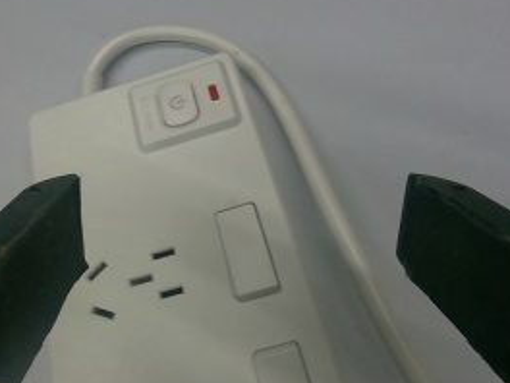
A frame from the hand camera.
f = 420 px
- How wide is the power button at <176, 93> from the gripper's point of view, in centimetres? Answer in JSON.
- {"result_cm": 1.2}
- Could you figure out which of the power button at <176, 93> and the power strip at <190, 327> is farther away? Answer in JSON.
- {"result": "power button"}
